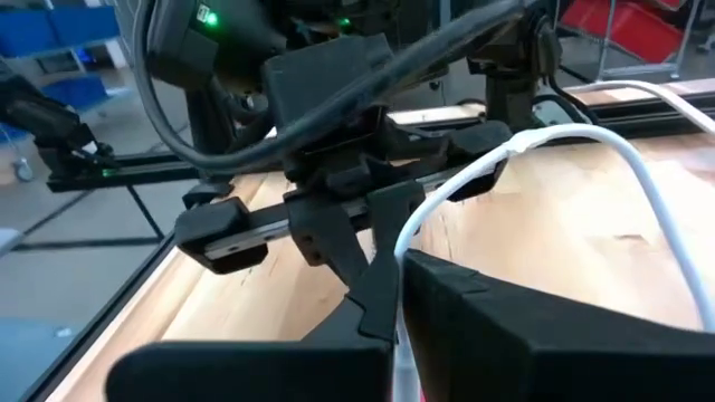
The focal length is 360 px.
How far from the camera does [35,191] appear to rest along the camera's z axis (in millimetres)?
2549

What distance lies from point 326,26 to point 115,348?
10.28 inches

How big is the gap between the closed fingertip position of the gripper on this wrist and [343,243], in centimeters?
8.2

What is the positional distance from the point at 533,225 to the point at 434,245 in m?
0.087

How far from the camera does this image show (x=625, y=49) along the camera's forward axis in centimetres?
231.8

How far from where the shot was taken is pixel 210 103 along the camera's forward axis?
0.436 m

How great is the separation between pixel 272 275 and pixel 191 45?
18.2 centimetres

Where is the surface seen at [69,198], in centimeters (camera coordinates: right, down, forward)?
(-189.6, -3.0, 235.0)

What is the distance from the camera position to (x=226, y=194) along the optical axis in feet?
1.441

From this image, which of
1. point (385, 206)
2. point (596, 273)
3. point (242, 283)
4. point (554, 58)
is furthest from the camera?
point (554, 58)

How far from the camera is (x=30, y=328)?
1.436 feet

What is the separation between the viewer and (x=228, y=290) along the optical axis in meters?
0.288

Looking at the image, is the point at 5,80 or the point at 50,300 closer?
the point at 5,80

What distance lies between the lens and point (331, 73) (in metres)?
0.143

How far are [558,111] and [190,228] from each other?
16.59 inches

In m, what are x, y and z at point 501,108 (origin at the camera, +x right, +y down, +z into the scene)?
(0.163, -0.108, 0.416)

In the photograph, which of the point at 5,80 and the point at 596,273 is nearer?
the point at 596,273

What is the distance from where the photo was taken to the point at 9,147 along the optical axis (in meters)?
2.819

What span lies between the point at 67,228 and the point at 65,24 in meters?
2.209

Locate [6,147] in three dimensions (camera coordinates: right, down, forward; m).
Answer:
(-2.759, -0.429, 2.807)

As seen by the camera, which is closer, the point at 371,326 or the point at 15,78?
the point at 371,326

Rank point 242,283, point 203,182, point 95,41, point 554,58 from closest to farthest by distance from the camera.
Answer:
point 242,283 → point 554,58 → point 203,182 → point 95,41

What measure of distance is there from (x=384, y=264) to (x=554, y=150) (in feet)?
1.307

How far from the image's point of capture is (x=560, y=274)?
0.257 m

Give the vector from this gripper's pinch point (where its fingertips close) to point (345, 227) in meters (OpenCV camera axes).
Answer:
(-0.018, -0.006, 0.080)

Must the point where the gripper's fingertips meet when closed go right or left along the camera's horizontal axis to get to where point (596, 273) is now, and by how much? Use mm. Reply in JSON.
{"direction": "right", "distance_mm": 156}

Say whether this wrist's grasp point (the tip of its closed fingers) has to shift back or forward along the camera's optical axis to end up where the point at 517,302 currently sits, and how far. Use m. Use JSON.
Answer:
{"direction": "back", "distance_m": 0.046}
